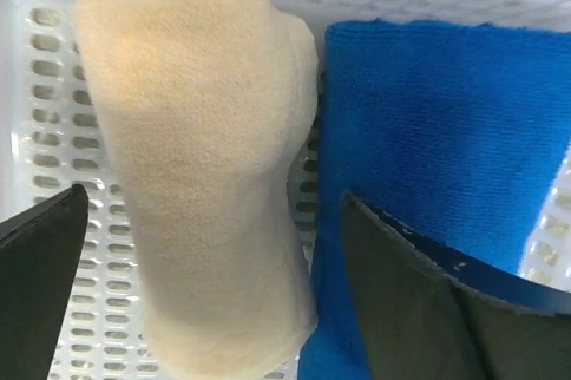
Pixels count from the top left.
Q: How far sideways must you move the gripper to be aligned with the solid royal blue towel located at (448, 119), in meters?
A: Close to 0.066 meters to the right.
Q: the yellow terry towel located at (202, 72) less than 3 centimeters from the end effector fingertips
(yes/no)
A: no
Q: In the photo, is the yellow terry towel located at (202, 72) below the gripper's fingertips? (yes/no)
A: No.
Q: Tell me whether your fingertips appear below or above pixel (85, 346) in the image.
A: The fingertips appear above pixel (85, 346) in the image.
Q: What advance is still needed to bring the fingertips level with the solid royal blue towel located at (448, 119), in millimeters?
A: 5 millimeters more.
